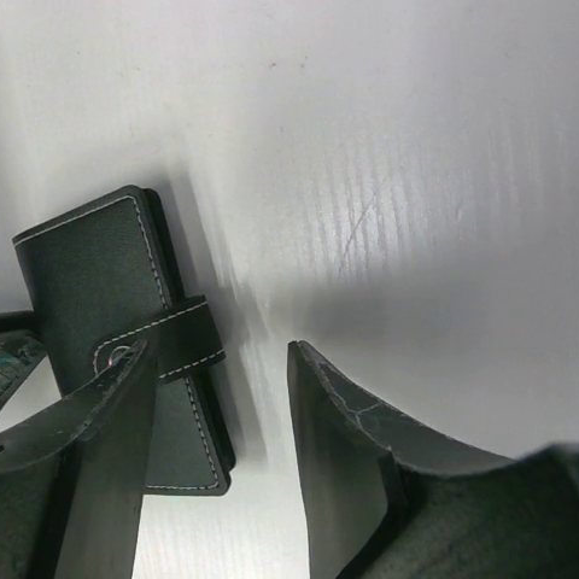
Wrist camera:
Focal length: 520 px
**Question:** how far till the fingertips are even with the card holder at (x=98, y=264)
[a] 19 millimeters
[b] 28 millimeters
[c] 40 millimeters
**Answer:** c

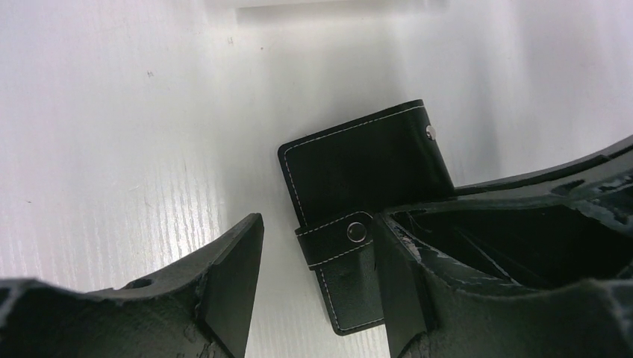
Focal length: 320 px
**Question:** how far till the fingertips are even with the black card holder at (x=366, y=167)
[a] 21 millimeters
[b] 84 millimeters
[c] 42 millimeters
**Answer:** a

